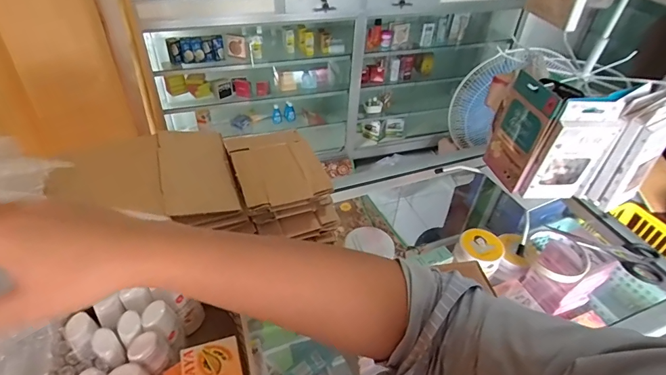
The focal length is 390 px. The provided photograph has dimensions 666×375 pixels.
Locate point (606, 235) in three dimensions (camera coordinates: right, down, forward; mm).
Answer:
(414, 73, 596)

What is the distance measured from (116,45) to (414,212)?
1.560 meters

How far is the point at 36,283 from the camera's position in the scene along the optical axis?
0.794 ft

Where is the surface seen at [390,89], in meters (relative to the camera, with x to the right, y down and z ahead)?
(0.303, -0.519, 2.085)

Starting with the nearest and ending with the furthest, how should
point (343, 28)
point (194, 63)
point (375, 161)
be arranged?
point (194, 63)
point (343, 28)
point (375, 161)

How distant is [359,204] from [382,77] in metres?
0.688

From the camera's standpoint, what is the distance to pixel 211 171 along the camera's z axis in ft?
1.589

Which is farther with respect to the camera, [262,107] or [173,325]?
[262,107]

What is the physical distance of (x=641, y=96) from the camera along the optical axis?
0.445 m

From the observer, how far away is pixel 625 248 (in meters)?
0.567

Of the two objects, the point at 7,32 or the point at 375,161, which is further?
the point at 375,161

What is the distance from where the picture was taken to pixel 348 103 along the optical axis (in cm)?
201.1

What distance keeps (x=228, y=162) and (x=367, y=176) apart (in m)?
1.702

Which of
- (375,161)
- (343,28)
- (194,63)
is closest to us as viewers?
(194,63)

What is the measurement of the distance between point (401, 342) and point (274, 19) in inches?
66.31

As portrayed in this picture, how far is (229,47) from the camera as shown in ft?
5.880

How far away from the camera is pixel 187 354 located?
0.358 metres

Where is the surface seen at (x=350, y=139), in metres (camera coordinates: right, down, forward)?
(0.099, -0.264, 2.175)

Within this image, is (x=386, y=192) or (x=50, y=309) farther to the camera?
(x=386, y=192)

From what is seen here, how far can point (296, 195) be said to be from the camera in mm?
446

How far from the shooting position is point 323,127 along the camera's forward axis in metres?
2.048

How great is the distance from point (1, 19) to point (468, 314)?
702 millimetres

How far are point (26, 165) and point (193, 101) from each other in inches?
63.07
